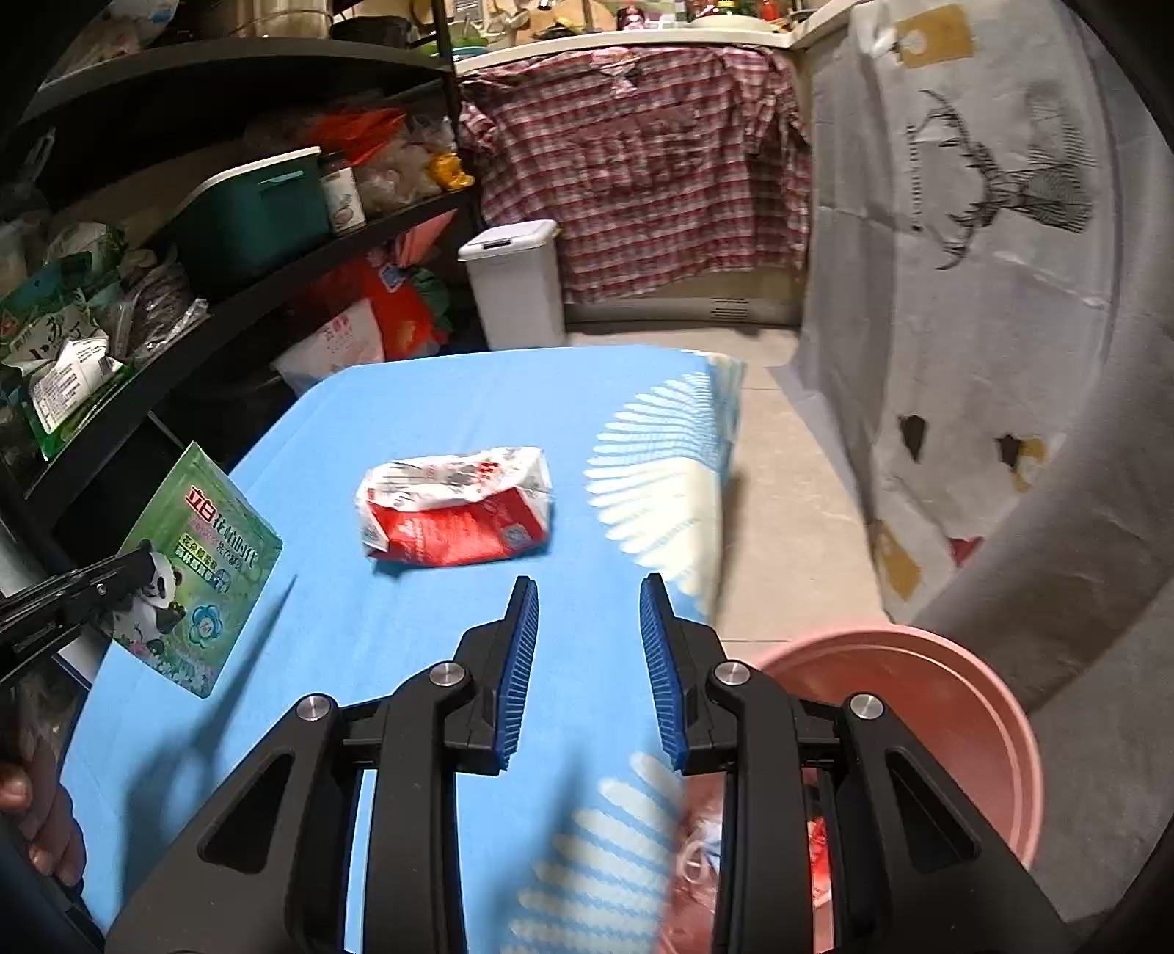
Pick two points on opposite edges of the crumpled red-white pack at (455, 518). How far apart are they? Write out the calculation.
Real span ~ 6.9 cm
Edge pixels: (448, 455), (461, 564)
Span in pixels = sqrt((461 - 448)**2 + (564 - 455)**2) = 110 px
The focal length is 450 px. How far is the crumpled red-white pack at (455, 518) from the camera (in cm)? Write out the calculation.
Distance from the camera = focal length * real span / span in pixels = 450 * 6.9 / 110 = 28.2 cm
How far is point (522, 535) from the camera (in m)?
0.253
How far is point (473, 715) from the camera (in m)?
0.069
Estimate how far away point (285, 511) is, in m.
0.319
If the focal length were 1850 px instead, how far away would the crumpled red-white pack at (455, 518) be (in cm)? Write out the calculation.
Distance from the camera = focal length * real span / span in pixels = 1850 * 6.9 / 110 = 116.0 cm
